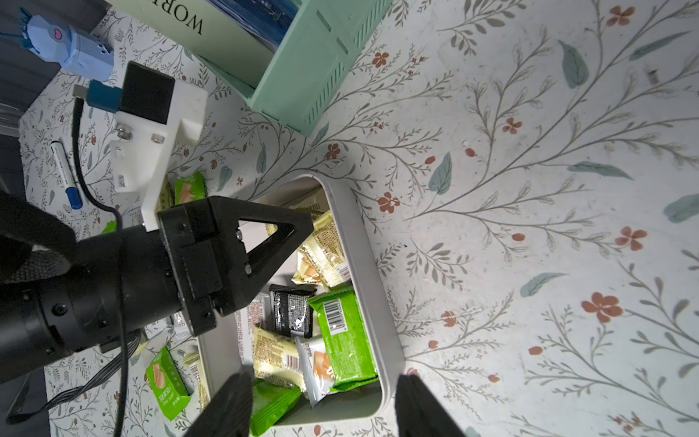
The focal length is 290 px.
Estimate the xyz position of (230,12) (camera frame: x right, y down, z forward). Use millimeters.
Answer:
(-89, -143, 213)

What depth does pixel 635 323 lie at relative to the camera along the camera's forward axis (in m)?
0.211

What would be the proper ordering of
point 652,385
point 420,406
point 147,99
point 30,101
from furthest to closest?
point 30,101, point 652,385, point 147,99, point 420,406

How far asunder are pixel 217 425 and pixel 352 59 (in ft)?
0.963

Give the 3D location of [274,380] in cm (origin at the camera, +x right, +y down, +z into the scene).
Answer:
(-7.6, 14.9, 28.4)

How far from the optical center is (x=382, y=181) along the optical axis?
0.281 meters

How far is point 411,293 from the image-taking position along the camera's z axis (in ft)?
0.877

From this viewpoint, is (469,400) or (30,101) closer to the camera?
(469,400)

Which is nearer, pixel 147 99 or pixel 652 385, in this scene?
pixel 147 99

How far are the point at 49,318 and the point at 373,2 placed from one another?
0.313 m

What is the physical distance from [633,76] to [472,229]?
0.137m

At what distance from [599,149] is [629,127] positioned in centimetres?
2.0

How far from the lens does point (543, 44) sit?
9.32 inches

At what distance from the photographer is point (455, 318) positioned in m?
0.253

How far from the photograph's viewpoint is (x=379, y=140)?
0.284 m

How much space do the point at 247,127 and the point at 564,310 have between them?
0.348 meters

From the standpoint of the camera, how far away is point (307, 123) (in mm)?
299

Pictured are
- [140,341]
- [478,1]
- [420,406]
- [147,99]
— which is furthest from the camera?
[140,341]

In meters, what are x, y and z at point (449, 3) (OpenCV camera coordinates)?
(0.085, -0.173, 0.264)

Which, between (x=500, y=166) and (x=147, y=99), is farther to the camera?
(x=500, y=166)

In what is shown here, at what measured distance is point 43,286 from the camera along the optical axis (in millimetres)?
141

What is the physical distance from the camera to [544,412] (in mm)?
227

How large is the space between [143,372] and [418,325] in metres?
0.415
